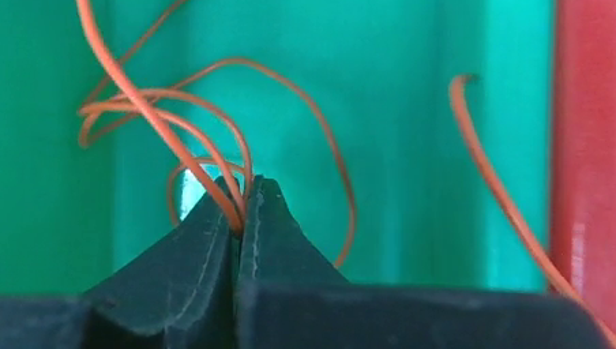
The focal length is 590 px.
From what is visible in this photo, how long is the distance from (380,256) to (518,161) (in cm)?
8.5

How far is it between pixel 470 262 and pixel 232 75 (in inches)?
3.74

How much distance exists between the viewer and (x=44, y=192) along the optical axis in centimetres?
14.2

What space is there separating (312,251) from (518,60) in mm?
44

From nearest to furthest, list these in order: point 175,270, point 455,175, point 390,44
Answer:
1. point 175,270
2. point 455,175
3. point 390,44

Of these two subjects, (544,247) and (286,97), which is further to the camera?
(286,97)

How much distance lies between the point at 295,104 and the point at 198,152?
0.03m

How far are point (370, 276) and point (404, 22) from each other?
0.243 feet

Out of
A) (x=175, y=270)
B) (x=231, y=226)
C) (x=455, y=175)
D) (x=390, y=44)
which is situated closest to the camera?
(x=175, y=270)

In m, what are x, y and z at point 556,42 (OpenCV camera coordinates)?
(0.039, -0.021, 0.093)

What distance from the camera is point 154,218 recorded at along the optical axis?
182 millimetres

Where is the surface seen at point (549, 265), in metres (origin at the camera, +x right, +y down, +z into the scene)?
(0.037, 0.014, 0.094)

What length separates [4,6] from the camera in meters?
0.12

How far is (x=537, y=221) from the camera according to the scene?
3.77 inches

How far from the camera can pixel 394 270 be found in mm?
174

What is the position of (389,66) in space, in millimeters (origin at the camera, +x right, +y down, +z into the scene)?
(23, -31, 169)

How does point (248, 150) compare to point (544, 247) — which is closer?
point (544, 247)

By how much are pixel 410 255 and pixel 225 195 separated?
6.9 cm

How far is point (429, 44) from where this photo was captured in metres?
0.17

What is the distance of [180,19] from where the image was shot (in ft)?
0.57

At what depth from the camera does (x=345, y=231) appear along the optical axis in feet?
0.58

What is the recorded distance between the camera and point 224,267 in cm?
9.2

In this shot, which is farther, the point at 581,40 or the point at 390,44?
the point at 390,44
